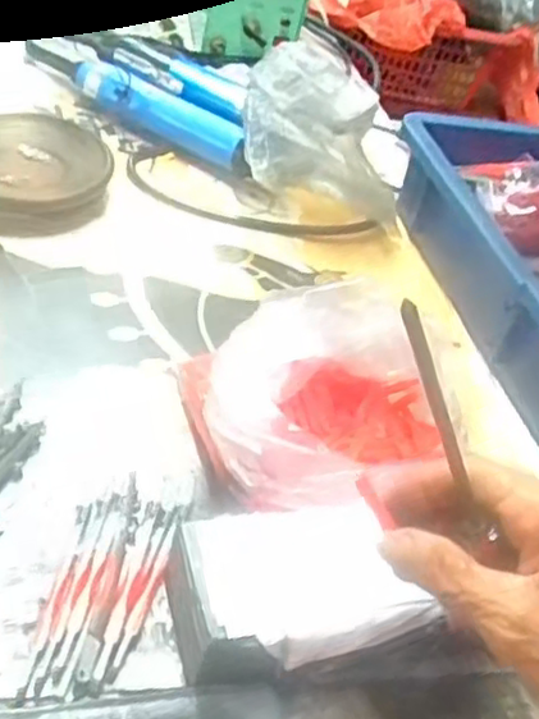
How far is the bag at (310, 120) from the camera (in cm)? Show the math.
Endpoints: (319, 45), (319, 212)
Actual size ≈ 12.4 cm
Apparent size = 212 − 45 = 167 px
Focal length ≈ 820 px
Depth = focal length × actual size / apparent size = 820 × 12.4 / 167 = 60.9 cm
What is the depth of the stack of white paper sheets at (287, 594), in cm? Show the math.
Endpoints: (177, 651), (437, 603)
Actual size ≈ 11.3 cm
Apparent size = √((437 − 177)² + (651 − 603)²) = 264 px
Depth = focal length × actual size / apparent size = 820 × 11.3 / 264 = 35.1 cm
